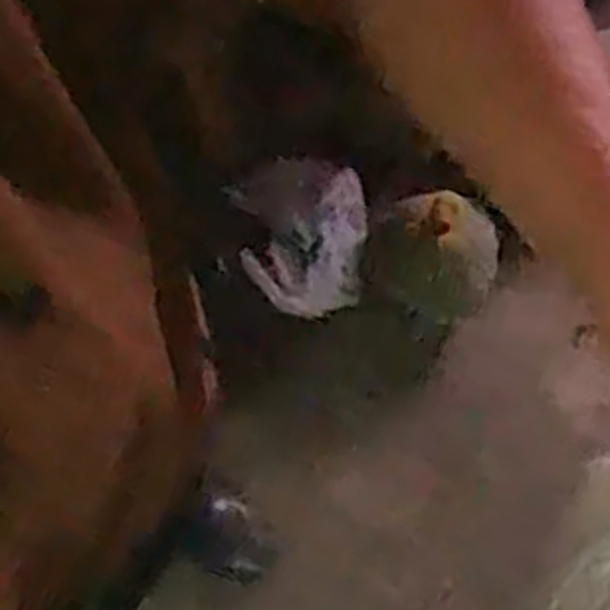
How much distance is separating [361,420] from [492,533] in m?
0.209

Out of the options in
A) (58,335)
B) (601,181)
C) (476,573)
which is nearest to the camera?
(58,335)

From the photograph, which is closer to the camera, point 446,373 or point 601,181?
point 601,181

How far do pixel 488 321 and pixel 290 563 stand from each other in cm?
37.7

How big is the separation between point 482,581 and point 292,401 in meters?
0.319

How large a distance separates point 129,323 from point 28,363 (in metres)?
0.042

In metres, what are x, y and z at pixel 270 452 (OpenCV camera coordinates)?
(-0.043, 0.184, 1.388)

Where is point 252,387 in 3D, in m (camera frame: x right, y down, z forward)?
(-0.066, 0.104, 1.410)

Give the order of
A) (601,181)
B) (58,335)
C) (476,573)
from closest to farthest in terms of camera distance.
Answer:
(58,335) < (601,181) < (476,573)

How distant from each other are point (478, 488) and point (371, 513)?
0.134m

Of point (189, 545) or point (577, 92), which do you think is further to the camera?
point (189, 545)

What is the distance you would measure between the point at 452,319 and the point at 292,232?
0.227 m

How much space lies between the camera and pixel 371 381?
138.1cm

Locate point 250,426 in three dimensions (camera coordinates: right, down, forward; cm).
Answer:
(-6.8, 15.3, 139.7)

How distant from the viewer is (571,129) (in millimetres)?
367

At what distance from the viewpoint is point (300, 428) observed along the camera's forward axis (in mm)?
1393

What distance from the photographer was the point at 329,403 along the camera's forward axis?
1389 mm

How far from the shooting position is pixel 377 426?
1.369 m

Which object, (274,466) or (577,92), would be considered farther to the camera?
(274,466)

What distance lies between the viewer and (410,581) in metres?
1.314

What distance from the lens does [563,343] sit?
1288 mm

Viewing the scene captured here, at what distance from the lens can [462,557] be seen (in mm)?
1308

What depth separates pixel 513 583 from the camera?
1.278 m
